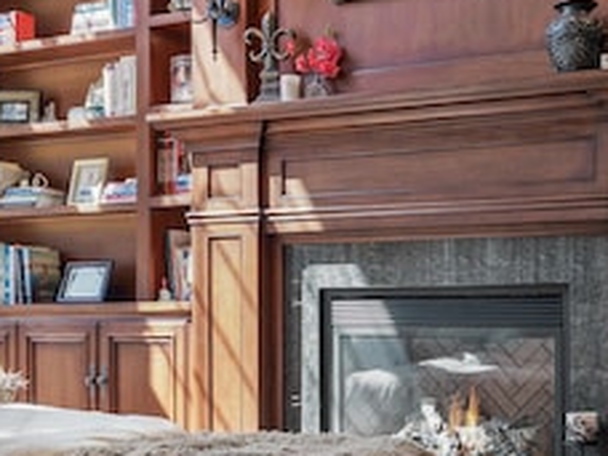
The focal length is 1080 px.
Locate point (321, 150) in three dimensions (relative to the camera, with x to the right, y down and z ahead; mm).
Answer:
(74, -290, 4191)

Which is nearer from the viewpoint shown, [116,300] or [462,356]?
[462,356]

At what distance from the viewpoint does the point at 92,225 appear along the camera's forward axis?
5.35 m

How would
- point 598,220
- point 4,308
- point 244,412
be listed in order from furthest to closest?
point 4,308 → point 244,412 → point 598,220

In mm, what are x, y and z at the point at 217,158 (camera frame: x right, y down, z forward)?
(-334, -268, 4426)

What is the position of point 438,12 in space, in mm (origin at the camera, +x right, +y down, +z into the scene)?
(507, -795, 4068)

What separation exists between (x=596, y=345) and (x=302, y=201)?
128 cm

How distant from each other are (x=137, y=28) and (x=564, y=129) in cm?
209

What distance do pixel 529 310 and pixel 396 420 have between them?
0.71 meters

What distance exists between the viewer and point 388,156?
4.04 m

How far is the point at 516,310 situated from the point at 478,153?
581 millimetres

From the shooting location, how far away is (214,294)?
4.40 m

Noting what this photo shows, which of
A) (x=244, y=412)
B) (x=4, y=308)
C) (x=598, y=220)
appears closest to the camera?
(x=598, y=220)

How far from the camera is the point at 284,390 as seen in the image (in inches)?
170

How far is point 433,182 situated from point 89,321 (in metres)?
1.77

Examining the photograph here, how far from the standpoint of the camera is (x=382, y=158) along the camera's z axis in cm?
406

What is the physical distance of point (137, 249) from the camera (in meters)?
5.00

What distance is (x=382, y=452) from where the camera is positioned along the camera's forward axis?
8.44ft

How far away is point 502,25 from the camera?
3.93m

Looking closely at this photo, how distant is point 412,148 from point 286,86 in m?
0.57

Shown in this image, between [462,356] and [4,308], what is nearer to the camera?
[462,356]

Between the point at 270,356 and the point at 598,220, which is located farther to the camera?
the point at 270,356

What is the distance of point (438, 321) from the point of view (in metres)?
4.01
